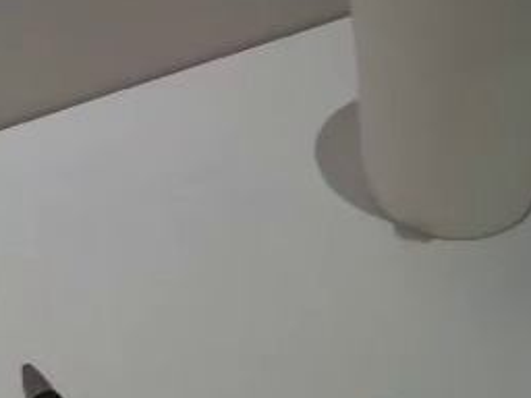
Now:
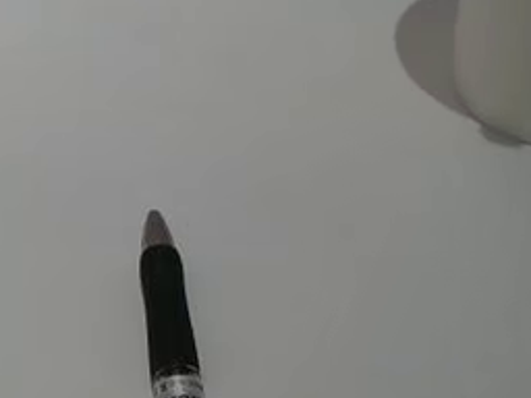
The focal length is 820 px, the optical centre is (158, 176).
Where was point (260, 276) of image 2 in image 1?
[212, 388]
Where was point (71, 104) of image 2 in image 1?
[35, 247]
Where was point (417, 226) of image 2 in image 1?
[346, 325]
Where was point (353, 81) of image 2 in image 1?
[281, 197]
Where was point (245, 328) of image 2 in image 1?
out of view
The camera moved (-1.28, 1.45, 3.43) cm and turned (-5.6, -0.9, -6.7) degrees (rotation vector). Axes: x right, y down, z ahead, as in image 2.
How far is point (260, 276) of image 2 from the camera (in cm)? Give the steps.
Same point in image 1: (212, 388)
Lens distortion: small
With the camera's turn undone = (212, 388) rotated by (5.6, 0.9, 6.7) degrees = (204, 310)
Disparity in x = 204 - 260 = -56 px
Pixels from centre = 204 - 158 = 46 px
Depth = (focal length * move right - pixels from centre * move ahead) / disparity = (820 * (-1.28) - 46 * 3.43) / (-56) = (-1049.6 - 157.78) / (-56) = -1207.38 / (-56) = 21.6 cm
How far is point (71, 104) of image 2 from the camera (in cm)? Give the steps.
Same point in image 1: (35, 247)
Lens distortion: small
With the camera's turn undone = (35, 247) rotated by (5.6, 0.9, 6.7) degrees = (46, 153)
Disparity in y = 153 - 104 = 49 px
Pixels from centre = 153 - 176 = -23 px
Depth = (focal length * move down - pixels from centre * move ahead) / disparity = (820 * 1.45 - (-23) * 3.43) / 49 = (1189 - (-78.89)) / 49 = 1267.89 / 49 = 25.9 cm
